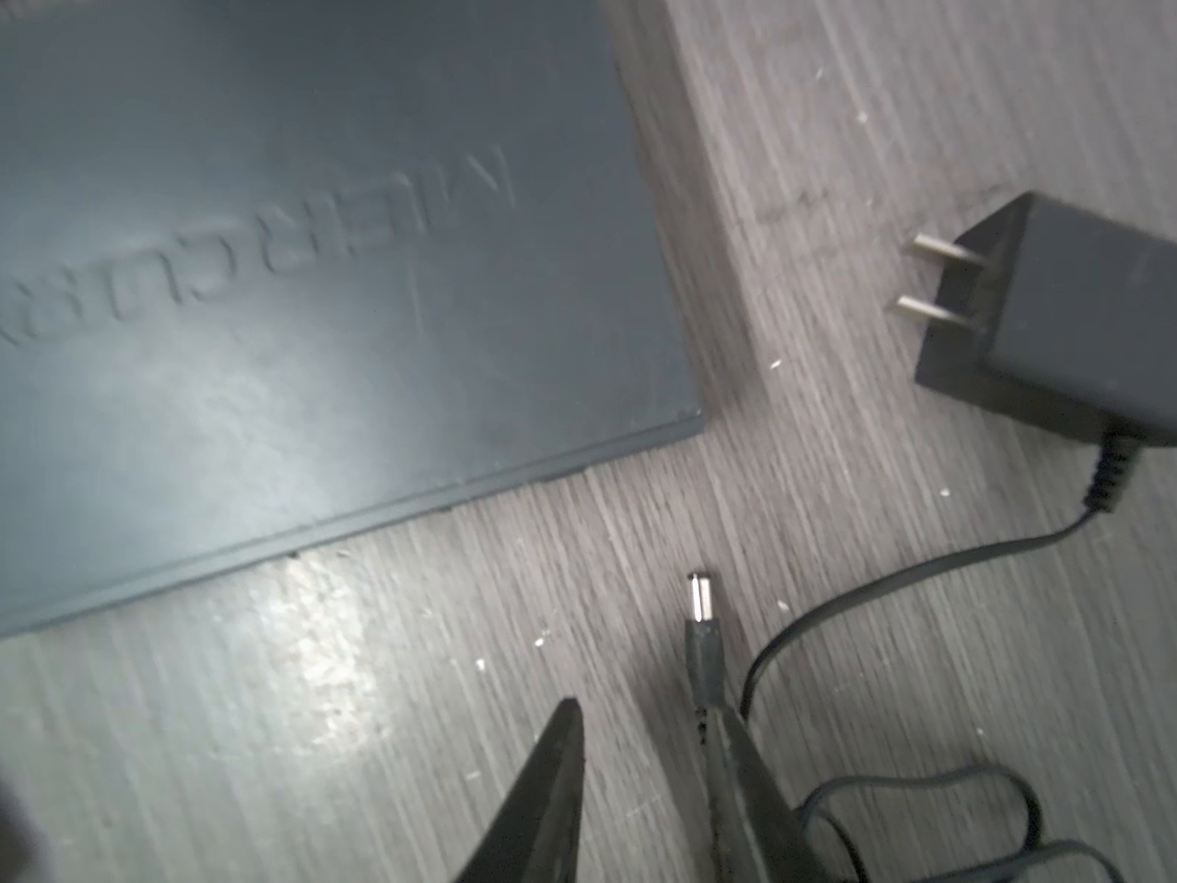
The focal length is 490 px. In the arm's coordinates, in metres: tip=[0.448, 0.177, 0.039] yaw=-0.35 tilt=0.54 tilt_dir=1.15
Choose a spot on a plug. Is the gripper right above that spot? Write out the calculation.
Plug: at (1086, 323)
Going straight down, the gripper lands at: (637, 681)
Gap right in the image ≈ 0.087 m
Gap up in the image ≈ 0.072 m
Image right, in the arm's axes = (cos(yaw), sin(yaw)) = (cos(-0.35), sin(-0.35)) = (0.939, -0.343)
Image up, in the arm's axes = (-sin(yaw), cos(yaw)) = (0.343, 0.939)
Move = gap right × image right + gap up × image up = 0.087 × (0.939, -0.343) + 0.072 × (0.343, 0.939) = (0.106, 0.038) m
New position = tip + move = (0.448, 0.177) + (0.106, 0.038) = (0.554, 0.215) m
Length of the move = √(0.106² + 0.038²) = 0.113 m
Lined up (within 0.02 m)? 0.113 ≥ 0.02, so no
